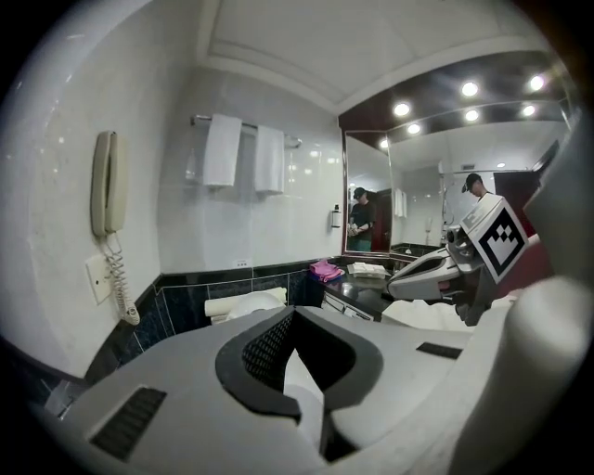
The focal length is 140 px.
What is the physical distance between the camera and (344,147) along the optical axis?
1034 mm

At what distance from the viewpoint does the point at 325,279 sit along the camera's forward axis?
0.799 metres

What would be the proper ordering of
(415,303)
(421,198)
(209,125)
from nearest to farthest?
1. (415,303)
2. (209,125)
3. (421,198)

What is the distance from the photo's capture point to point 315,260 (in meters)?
0.957

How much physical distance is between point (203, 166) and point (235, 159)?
0.143 m

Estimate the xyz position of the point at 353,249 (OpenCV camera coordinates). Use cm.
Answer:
(47.8, 11.3, 109.0)

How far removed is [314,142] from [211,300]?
115.8cm

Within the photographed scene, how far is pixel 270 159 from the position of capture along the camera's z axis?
0.639 meters

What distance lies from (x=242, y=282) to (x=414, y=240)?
1.325m

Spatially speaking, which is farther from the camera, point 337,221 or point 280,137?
point 337,221

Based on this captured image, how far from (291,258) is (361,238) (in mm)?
611

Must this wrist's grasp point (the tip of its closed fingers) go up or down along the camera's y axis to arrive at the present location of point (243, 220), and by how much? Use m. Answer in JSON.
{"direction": "up", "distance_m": 0.131}

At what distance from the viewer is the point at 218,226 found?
633mm

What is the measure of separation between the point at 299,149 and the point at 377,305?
3.195 ft

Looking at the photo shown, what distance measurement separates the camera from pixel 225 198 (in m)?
0.635

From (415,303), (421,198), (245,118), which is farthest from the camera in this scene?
(421,198)

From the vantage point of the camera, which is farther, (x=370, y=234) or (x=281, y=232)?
(x=370, y=234)

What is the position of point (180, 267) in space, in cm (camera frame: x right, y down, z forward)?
(-54.1, 15.4, 55.0)

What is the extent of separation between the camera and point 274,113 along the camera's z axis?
708 mm

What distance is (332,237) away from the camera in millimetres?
1030

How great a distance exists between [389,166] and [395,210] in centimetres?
36.9

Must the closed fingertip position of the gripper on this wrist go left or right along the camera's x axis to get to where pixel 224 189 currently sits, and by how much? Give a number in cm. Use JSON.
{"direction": "left", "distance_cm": 35.3}

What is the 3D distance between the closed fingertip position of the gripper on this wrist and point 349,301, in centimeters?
63.0

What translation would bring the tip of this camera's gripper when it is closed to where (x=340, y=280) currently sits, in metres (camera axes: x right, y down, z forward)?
(0.275, 0.228, 0.713)

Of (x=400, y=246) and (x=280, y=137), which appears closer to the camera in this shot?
(x=280, y=137)

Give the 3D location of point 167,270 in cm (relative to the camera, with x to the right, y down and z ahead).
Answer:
(-59.8, 16.6, 51.8)

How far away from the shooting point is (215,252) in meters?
0.634
